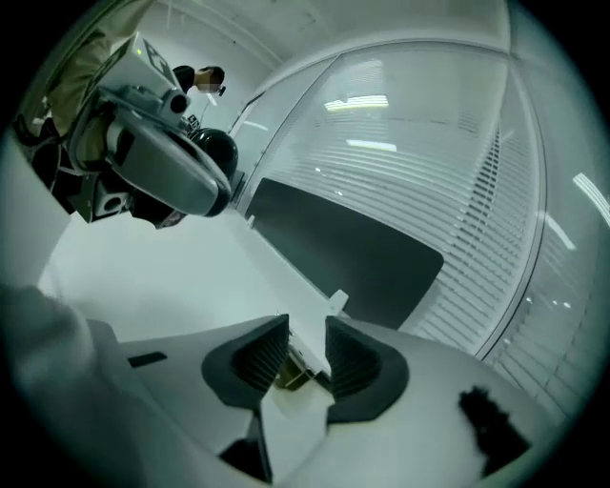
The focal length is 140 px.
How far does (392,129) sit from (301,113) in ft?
1.999

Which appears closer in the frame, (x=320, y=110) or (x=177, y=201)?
(x=177, y=201)

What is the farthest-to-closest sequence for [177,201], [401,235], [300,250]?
[300,250] → [401,235] → [177,201]

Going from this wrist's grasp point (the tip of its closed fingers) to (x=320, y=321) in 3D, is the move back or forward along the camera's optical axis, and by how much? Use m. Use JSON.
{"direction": "forward", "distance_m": 0.203}

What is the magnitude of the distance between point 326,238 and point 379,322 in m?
0.265

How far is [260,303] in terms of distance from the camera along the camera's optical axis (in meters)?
0.295

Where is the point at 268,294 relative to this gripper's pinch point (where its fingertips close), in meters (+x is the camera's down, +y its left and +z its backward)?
(0.079, 0.083, -0.225)

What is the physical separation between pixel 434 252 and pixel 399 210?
15.1cm

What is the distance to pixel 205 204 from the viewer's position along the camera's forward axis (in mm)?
77

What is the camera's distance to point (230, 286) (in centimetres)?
30.1

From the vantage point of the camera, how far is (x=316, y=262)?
1.423 ft

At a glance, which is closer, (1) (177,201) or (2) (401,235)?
(1) (177,201)

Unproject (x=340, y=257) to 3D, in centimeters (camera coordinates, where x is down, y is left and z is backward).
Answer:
(4.7, -9.7, -38.6)

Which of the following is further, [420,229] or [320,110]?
[320,110]

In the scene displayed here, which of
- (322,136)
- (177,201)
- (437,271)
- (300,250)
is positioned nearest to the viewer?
(177,201)

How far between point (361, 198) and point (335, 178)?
0.134m

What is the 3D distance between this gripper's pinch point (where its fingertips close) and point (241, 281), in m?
0.277

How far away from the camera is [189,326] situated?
17.3cm

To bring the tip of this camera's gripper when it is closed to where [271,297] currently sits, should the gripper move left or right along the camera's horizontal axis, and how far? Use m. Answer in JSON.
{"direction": "left", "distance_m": 0.075}

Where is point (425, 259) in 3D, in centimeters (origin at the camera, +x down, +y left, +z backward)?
(4.0, -25.6, -25.3)

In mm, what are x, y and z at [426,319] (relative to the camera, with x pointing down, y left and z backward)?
(189, -289, -258)

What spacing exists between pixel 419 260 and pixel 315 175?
472mm

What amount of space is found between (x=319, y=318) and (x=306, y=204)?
36.4 centimetres

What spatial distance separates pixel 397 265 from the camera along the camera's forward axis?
29.0 centimetres

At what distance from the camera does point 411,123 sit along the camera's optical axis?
0.336 m

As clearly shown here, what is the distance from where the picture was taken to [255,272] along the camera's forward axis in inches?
15.54

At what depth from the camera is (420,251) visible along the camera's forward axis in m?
0.263
